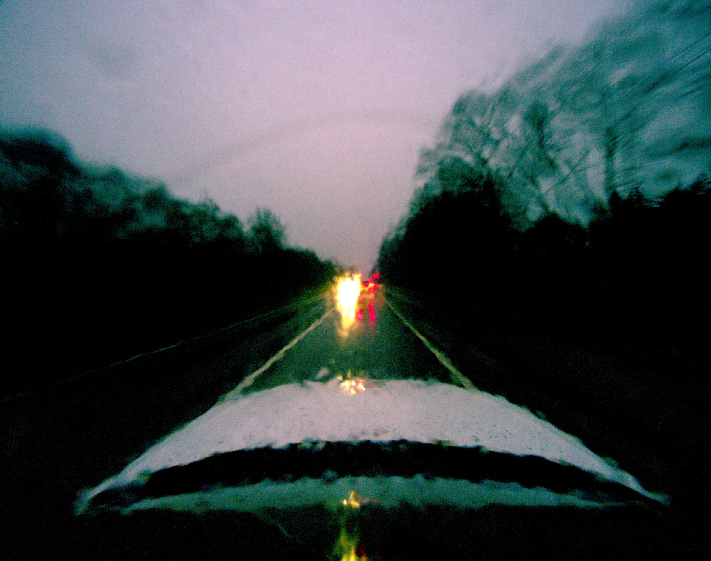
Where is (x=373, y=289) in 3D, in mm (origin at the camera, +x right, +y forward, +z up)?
(1049, 21613, -890)

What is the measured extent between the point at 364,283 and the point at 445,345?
15308 mm

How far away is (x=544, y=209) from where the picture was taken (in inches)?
1039

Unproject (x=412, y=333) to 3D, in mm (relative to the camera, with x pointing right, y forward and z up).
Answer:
(1485, 7610, -1542)

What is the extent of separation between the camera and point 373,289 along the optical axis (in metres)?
21.6

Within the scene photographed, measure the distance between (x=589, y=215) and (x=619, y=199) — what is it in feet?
23.2

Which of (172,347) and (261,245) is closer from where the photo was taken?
(172,347)

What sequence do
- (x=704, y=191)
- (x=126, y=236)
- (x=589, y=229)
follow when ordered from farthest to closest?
(x=126, y=236)
(x=589, y=229)
(x=704, y=191)

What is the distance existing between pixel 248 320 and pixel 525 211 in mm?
22629

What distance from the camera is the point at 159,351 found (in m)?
6.47

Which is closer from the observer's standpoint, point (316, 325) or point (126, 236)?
point (316, 325)

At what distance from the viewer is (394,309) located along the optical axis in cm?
1347

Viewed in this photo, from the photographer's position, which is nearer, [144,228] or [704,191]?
[704,191]

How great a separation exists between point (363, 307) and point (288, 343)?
15.3 m

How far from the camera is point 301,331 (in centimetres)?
771

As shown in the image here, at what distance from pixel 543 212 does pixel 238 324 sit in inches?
1007

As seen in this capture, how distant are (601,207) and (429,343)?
2488cm

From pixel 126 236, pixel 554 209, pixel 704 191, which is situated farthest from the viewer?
pixel 554 209

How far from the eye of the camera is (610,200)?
21.2 m

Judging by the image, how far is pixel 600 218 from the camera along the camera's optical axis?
1969cm

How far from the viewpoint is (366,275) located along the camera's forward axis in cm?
2177

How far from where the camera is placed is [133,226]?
63.5 ft

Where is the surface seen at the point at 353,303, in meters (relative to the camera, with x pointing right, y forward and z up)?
(-0.60, 21.56, -1.95)
